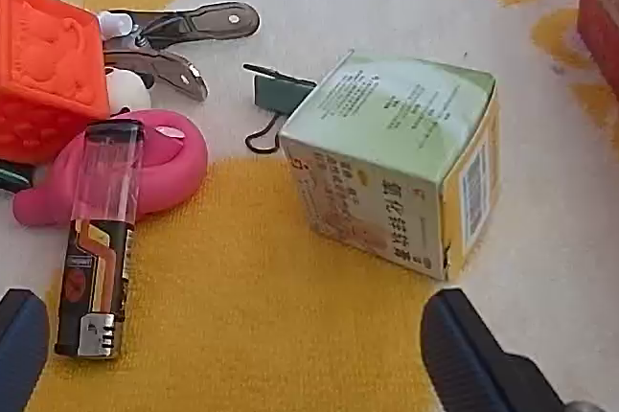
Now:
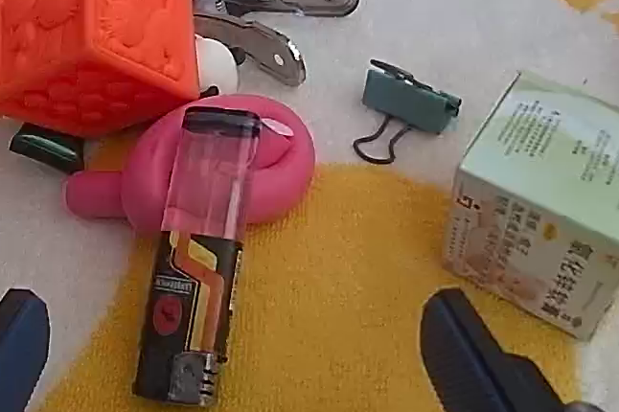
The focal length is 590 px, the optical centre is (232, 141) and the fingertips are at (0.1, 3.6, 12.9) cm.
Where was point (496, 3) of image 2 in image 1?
[390, 0]
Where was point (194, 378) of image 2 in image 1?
[97, 335]
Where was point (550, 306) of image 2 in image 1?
[400, 250]
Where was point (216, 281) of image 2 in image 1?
[110, 255]
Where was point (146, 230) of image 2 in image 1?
[65, 225]
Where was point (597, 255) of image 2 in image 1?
[406, 191]
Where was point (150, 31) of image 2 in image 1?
[62, 67]
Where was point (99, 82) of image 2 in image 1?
[23, 113]
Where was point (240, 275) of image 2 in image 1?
[135, 251]
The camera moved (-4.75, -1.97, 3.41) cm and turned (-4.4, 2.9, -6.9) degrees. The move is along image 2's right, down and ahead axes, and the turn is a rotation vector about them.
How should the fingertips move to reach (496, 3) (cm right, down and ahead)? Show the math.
Same point in image 1: (390, 0)
Lens distortion: too large to triangulate
Depth by eye ≈ 24.1 cm
Right of the camera ≈ 11.9 cm
Down from the camera ≈ -6.2 cm
From the fingertips = (right, down, depth) - fingertips = (11.9, -6.2, 24.1) - (0.1, 3.6, 12.9) = (11.8, -9.8, 11.2) cm
Is that point where the fingertips would close? no
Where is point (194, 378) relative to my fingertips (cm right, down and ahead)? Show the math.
Same point in image 1: (97, 335)
Lens distortion: significant, but it mostly cancels in the depth
Corrected for the turn = (97, 335) rotated by (4.4, -2.9, 6.9) degrees = (49, 269)
Disparity in x = 49 - 194 = -145 px
Pixels from centre = 49 - 232 = -183 px
Depth = (focal length · move right - pixels from centre · move ahead) / disparity = (590 · (-4.75) - (-183) · 3.41) / (-145) = (-2802.5 - (-624.03)) / (-145) = -2178.47 / (-145) = 15.0 cm
Right of the camera ≈ -1.0 cm
Down from the camera ≈ 6.4 cm
From the fingertips = (right, down, depth) - fingertips = (-1.0, 6.4, 15.0) - (0.1, 3.6, 12.9) = (-1.1, 2.8, 2.1) cm
Is that point where the fingertips would close? no
